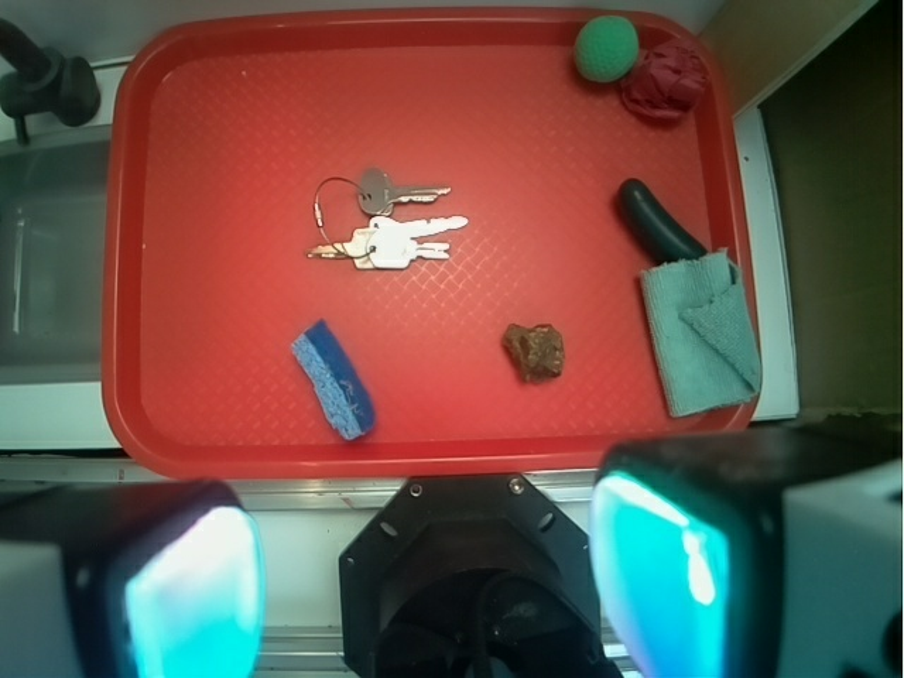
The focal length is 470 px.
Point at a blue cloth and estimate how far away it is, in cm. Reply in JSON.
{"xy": [704, 342], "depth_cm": 29.2}
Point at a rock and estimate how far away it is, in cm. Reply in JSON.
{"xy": [534, 349], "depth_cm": 28.3}
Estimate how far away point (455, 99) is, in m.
0.32
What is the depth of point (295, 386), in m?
0.30
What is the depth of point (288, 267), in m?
0.31
